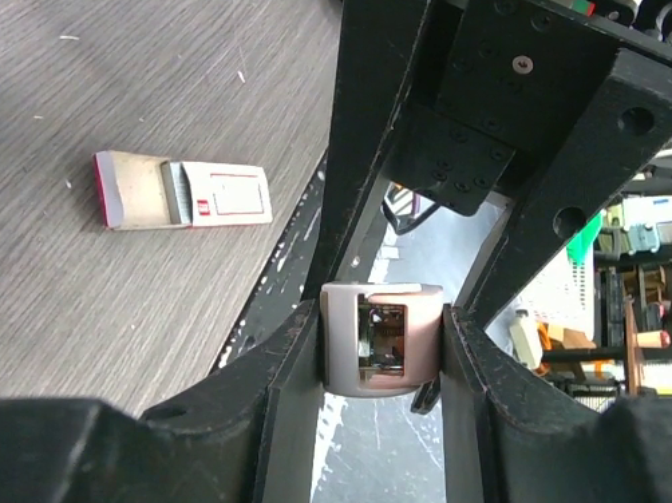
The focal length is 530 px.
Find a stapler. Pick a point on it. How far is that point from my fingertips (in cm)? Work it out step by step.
Where the fingertips would meet: pixel (376, 312), depth ≈ 14.9 cm
Stapler: pixel (418, 355), depth ≈ 12.9 cm
Ahead = object depth - fingertip depth = 12.9 - 14.9 = -2.0 cm
Right of the fingertips ≈ 1.0 cm
Down from the fingertips ≈ 0.8 cm
Straight-line distance = √(ahead² + right² + down²) = √((-2.0)² + 1.0² + 0.8²) = 2.4 cm
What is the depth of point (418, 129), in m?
0.18
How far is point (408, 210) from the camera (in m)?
0.57
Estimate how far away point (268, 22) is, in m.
0.41
